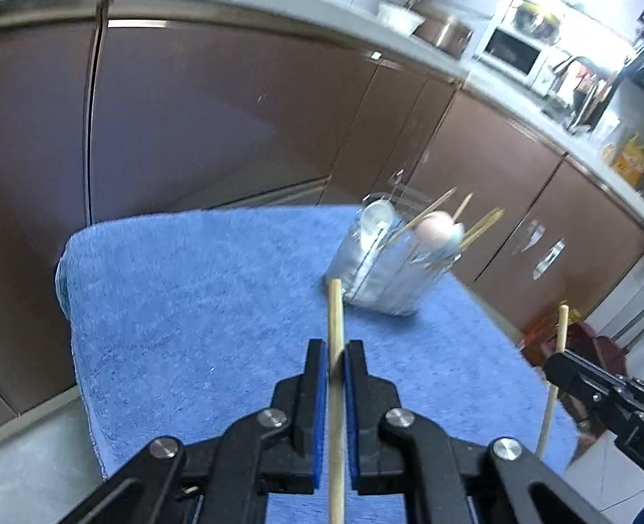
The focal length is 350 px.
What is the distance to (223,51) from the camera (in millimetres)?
379

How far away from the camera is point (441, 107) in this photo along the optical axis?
108.1 cm

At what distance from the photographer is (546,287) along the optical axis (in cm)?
111.6

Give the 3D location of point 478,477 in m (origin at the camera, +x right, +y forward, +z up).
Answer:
(0.036, 0.064, -0.050)

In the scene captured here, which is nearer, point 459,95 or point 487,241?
point 459,95

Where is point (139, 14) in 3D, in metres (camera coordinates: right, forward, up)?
(-0.195, 0.259, 0.256)

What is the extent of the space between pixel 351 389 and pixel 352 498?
0.836ft

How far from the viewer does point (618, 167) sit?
1111 millimetres

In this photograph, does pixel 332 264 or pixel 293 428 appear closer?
pixel 293 428

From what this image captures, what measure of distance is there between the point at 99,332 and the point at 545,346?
1.080 meters

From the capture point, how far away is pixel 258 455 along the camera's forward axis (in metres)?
0.069

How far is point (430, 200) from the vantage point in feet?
4.310

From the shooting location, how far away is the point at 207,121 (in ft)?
1.465

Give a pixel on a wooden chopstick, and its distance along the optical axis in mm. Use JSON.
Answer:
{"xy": [336, 433], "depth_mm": 115}

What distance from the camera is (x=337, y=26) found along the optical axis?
0.476 meters

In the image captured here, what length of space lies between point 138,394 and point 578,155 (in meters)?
1.283

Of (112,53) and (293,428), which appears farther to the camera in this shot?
(112,53)

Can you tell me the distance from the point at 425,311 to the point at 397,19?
1256 mm
